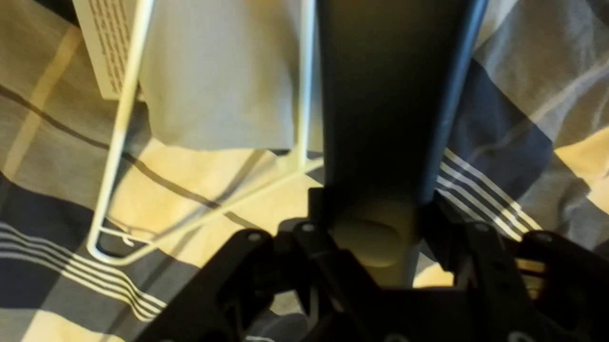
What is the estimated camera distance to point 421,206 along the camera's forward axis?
14.3 cm

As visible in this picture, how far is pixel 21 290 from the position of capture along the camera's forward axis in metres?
0.367

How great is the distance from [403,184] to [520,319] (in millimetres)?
67

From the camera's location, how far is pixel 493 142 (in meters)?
0.289

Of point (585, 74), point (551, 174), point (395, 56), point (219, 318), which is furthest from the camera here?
point (551, 174)

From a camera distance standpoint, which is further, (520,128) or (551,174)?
(551,174)

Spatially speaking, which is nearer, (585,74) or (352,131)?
(352,131)

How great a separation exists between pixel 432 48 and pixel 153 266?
35.0cm

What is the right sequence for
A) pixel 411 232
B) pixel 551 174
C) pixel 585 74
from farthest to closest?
pixel 551 174, pixel 585 74, pixel 411 232

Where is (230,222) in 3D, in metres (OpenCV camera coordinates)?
(-0.073, 0.048, 0.335)

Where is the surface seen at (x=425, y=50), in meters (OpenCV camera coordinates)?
(0.034, -0.036, 0.102)

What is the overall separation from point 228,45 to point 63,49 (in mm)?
135

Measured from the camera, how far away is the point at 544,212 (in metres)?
0.345

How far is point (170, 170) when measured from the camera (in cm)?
30.1

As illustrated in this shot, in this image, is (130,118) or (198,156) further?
(198,156)

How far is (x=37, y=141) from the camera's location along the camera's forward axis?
0.281m

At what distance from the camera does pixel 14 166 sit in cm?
29.2

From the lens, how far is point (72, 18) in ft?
0.766

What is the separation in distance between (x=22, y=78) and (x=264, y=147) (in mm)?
184

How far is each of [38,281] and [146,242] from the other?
13.6 cm

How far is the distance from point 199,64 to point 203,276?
0.142m

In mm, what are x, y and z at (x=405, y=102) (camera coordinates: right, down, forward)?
(32, -23, 114)

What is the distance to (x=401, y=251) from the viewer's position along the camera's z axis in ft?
0.516
